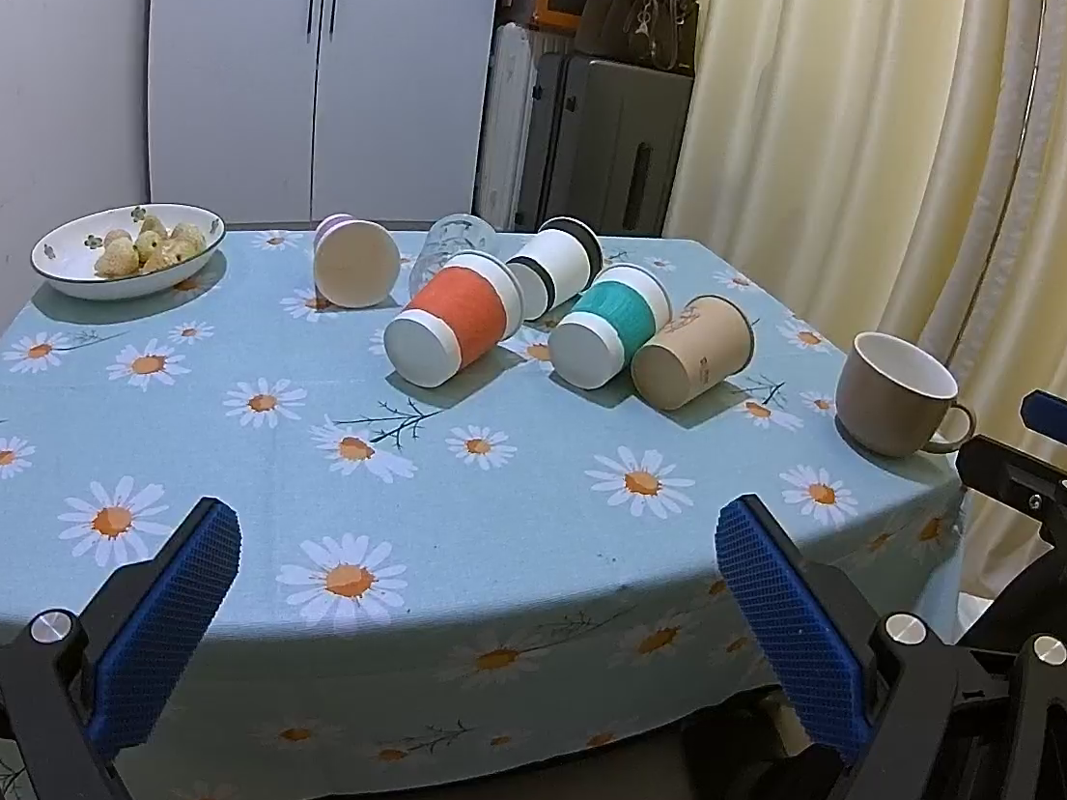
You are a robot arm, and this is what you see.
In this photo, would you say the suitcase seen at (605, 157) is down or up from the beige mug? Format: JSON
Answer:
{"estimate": "up"}
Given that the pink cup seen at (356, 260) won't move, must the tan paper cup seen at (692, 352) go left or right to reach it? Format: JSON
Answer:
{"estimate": "left"}
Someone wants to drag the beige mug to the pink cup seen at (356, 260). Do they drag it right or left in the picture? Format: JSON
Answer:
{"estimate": "left"}
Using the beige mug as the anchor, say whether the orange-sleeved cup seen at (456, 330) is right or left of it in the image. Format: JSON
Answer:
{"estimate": "left"}
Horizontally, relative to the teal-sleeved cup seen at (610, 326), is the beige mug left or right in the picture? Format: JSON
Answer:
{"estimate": "right"}
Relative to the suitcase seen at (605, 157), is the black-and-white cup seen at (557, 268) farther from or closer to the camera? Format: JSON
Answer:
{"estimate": "closer"}
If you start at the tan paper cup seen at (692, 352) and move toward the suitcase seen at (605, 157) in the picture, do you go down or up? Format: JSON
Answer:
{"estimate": "up"}
